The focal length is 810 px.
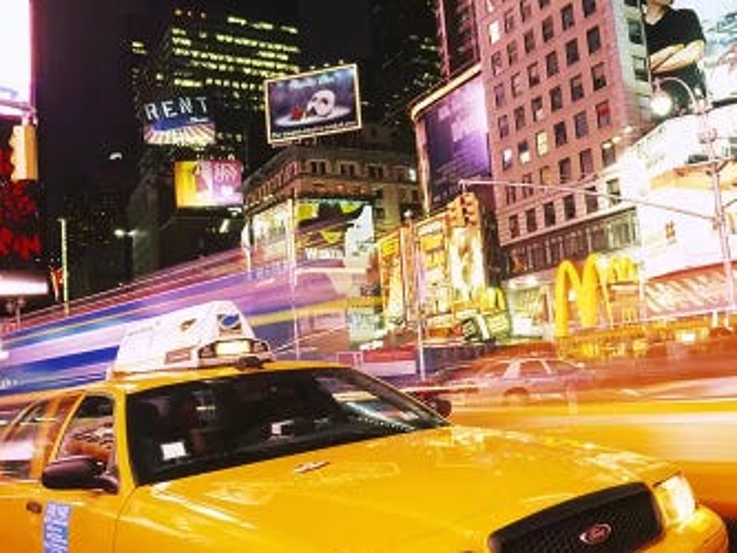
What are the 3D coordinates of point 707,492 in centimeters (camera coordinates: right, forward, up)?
(254, 579, -162)

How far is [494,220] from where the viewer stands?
64323 millimetres

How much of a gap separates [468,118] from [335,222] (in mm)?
17021

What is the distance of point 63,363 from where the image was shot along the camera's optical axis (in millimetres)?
23952

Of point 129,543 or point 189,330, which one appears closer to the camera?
point 129,543

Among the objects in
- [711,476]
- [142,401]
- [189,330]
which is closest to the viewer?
[142,401]

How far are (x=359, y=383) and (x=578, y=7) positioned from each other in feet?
184

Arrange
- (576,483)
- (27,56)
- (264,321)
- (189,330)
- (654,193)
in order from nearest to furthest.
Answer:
(576,483) < (189,330) < (264,321) < (27,56) < (654,193)

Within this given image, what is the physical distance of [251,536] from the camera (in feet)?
9.73

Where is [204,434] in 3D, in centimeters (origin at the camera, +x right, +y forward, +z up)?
(-79, 418, -78)

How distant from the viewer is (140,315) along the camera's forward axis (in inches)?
857

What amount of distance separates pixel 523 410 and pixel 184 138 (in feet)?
157

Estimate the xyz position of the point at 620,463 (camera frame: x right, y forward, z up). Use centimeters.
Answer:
(113, 352, -84)

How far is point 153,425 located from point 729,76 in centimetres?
4267

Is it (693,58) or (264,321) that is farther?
(693,58)

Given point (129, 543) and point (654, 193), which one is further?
point (654, 193)

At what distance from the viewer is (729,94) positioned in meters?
39.8

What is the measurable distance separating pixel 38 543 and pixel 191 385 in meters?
0.99

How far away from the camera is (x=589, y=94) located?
54.1 metres

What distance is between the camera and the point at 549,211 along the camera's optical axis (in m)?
57.0

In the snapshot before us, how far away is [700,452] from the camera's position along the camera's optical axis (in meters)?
6.07

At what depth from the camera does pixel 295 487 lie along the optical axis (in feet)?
10.9

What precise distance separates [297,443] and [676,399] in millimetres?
4469
